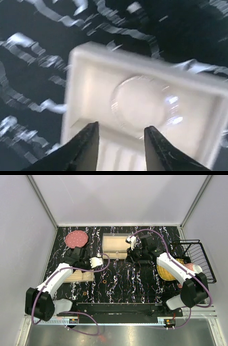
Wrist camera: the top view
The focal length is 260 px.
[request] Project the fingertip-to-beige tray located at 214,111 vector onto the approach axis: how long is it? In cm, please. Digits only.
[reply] 5.2
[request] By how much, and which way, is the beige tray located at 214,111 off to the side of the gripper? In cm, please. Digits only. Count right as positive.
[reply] 7.7
